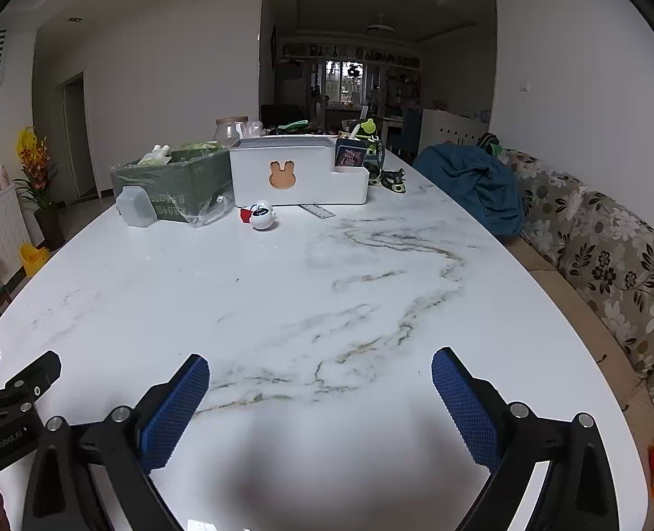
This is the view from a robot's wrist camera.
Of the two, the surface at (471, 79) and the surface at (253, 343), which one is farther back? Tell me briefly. The surface at (471, 79).
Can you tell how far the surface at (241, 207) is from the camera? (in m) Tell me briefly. I'd estimate 0.45 meters.
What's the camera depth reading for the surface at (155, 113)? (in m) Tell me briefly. It's roughly 2.36 meters from the lens.
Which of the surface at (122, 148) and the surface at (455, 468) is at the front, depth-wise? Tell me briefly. That would be the surface at (455, 468).
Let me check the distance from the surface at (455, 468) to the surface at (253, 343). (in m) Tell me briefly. About 0.18 meters apart.
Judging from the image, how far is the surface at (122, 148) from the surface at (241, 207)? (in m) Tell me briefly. approx 3.40 meters
